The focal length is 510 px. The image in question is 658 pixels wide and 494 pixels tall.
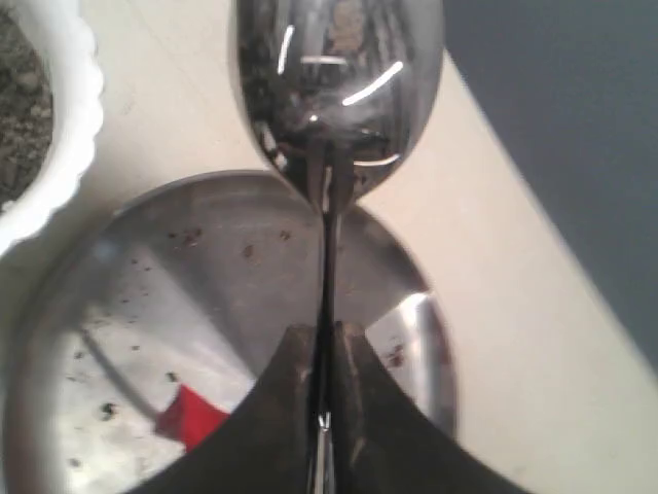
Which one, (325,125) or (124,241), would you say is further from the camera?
(124,241)

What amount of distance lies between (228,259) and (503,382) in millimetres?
242

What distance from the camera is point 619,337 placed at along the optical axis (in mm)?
475

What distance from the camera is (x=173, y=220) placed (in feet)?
0.86

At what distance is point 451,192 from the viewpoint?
39.0 centimetres

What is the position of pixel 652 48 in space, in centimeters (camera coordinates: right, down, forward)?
(23.4, -12.7, 36.8)

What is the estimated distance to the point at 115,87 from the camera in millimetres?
261

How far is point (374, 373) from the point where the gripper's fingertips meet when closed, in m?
0.03

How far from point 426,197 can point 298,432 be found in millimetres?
316

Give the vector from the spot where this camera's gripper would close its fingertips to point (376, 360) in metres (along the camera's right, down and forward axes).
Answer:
(0.010, -0.006, -0.023)

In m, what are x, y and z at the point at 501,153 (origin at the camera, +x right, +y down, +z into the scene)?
(0.144, -0.059, 0.423)

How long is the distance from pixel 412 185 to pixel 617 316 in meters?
0.28

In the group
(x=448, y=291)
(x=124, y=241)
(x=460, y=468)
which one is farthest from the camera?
(x=448, y=291)

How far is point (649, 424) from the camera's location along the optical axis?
1.581ft

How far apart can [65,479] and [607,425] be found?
0.43 m

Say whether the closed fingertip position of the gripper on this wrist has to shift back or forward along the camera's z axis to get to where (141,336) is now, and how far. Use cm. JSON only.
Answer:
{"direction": "forward", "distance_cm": 13.3}

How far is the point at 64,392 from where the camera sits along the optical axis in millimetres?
236

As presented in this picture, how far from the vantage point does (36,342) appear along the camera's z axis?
23.2 cm

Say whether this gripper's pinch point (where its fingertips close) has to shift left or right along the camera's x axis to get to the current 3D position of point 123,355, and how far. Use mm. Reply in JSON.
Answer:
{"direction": "left", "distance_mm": 99}

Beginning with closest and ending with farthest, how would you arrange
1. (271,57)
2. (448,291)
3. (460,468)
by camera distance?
(460,468)
(271,57)
(448,291)

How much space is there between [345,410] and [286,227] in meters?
0.22

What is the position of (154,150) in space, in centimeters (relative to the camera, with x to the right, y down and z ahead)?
(-9.1, -3.9, 26.8)

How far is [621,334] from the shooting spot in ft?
1.57

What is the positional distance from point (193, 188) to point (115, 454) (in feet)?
0.44

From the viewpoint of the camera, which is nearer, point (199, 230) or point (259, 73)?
point (259, 73)

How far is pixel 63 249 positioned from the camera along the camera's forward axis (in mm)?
243

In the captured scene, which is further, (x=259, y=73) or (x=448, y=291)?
(x=448, y=291)
